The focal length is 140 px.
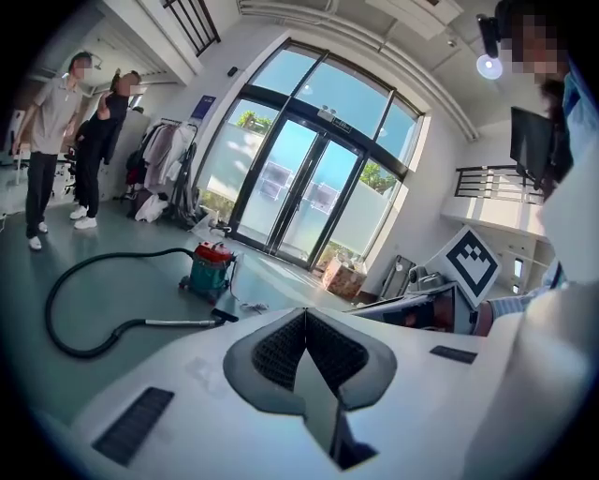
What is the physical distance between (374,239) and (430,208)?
1.353 meters

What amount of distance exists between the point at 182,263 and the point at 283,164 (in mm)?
2006

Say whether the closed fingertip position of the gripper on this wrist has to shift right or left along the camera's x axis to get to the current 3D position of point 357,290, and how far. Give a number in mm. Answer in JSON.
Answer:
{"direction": "right", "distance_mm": 950}

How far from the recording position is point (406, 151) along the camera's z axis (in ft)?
7.327

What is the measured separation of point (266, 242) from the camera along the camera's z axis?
2451 mm

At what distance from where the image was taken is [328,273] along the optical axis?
2.406 meters

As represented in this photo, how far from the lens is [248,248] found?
2.354 metres

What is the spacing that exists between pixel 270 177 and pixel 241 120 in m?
1.219

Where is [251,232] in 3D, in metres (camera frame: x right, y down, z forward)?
(-0.896, -0.158, 2.410)

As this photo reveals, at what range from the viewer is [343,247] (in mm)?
2642

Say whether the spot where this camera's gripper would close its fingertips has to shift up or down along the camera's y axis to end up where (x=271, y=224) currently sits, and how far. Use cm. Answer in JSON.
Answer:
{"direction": "up", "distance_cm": 33.7}

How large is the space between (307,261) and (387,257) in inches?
59.02

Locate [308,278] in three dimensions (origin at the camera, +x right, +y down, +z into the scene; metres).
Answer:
(0.106, 0.639, 2.333)

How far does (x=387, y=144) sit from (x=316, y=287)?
293.5 cm

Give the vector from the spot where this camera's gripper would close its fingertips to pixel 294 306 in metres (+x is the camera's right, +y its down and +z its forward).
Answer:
(-0.095, 0.674, 1.386)

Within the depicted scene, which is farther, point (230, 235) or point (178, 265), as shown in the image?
point (230, 235)

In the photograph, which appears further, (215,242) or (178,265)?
(215,242)

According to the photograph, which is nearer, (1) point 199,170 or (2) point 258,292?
(2) point 258,292

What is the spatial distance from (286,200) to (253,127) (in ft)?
4.657

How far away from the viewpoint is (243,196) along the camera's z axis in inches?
86.75

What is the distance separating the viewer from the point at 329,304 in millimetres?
1857

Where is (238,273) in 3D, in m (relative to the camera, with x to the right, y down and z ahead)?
(-0.569, 0.288, 1.181)

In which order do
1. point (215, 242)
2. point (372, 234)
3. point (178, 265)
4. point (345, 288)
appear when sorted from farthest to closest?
point (372, 234) > point (345, 288) > point (215, 242) > point (178, 265)

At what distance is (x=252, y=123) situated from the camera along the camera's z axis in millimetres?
1946

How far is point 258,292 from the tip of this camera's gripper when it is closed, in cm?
150.9

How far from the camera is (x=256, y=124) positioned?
1.957 meters

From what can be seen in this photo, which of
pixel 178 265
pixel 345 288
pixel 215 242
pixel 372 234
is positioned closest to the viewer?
pixel 178 265
